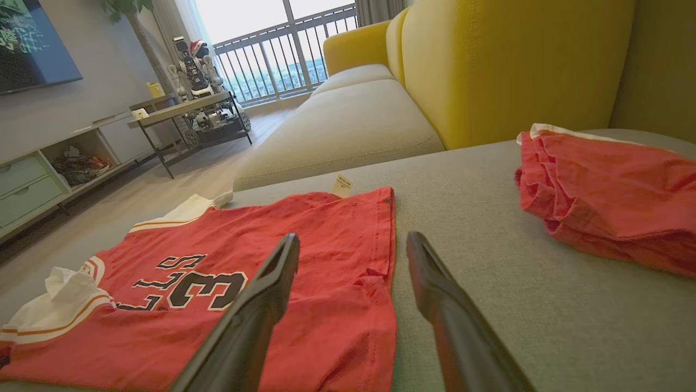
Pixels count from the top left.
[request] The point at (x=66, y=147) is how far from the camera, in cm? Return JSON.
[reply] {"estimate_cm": 209.1}
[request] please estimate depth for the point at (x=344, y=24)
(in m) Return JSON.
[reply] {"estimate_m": 3.400}
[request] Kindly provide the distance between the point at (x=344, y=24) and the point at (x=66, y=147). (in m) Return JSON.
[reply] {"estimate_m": 3.145}
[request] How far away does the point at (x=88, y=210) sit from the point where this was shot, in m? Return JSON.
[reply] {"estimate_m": 1.921}
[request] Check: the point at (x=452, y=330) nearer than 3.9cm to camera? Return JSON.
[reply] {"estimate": false}
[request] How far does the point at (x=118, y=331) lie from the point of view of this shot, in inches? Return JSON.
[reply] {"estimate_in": 9.2}
